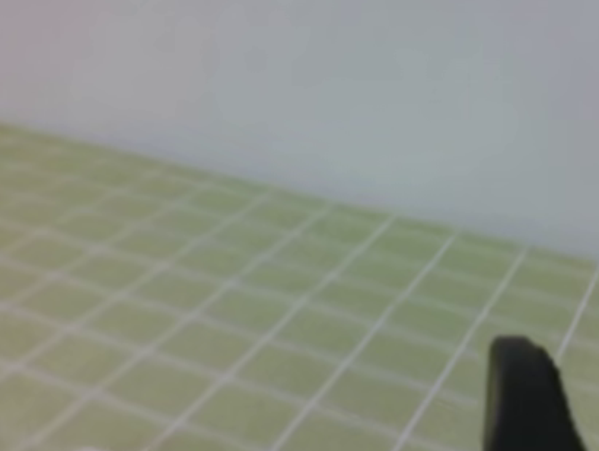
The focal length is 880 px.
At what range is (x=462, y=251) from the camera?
56.5 cm

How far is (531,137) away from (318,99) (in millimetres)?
149

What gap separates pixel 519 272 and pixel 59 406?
28.2 centimetres

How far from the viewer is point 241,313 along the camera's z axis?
1.596ft

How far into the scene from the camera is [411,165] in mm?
599

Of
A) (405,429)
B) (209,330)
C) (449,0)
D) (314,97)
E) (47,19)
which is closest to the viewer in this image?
(405,429)

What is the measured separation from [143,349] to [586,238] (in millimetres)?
287

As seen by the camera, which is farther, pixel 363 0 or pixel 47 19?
pixel 47 19

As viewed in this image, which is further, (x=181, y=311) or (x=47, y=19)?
(x=47, y=19)

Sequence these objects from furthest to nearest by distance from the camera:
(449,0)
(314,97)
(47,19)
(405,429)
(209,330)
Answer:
(47,19) > (314,97) > (449,0) > (209,330) > (405,429)

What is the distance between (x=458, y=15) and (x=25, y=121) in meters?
0.389

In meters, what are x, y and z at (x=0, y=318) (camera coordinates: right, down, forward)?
(-0.155, 0.049, 0.475)

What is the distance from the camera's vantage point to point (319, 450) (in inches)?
15.09

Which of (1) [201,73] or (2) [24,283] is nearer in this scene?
(2) [24,283]

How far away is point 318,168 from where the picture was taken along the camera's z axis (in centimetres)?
63.4

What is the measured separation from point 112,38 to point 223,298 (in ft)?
0.890

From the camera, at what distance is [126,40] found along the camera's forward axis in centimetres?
67.3

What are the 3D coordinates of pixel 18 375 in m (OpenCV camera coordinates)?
(-0.132, 0.071, 0.429)

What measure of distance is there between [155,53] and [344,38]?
0.516 ft

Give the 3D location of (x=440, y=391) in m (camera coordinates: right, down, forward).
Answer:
(0.068, 0.080, 0.424)

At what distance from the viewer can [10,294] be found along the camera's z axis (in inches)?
19.69

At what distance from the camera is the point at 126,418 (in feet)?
1.315

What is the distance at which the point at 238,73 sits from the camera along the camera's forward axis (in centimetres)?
63.6
